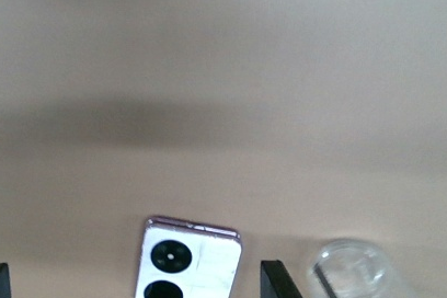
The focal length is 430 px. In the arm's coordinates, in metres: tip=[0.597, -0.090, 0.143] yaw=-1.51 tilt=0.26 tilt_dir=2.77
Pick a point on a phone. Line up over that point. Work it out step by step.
Phone: at (188, 271)
Where the gripper would land: (169, 127)
Gap right in the image ≈ 0.017 m
Gap up in the image ≈ -0.118 m
Image right, in the arm's axes = (cos(yaw), sin(yaw)) = (cos(-1.51), sin(-1.51)) = (0.061, -0.998)
Image up, in the arm's axes = (-sin(yaw), cos(yaw)) = (0.998, 0.061)
Move = gap right × image right + gap up × image up = 0.017 × (0.061, -0.998) + (-0.118) × (0.998, 0.061) = (-0.117, -0.024) m
Goal = tip + move = (0.597, -0.090) + (-0.117, -0.024) = (0.480, -0.114) m
Distance to move = √((-0.117)² + (-0.024)²) = 0.119 m
Lined up before moving (within 0.02 m)? 0.119 ≥ 0.02, so no
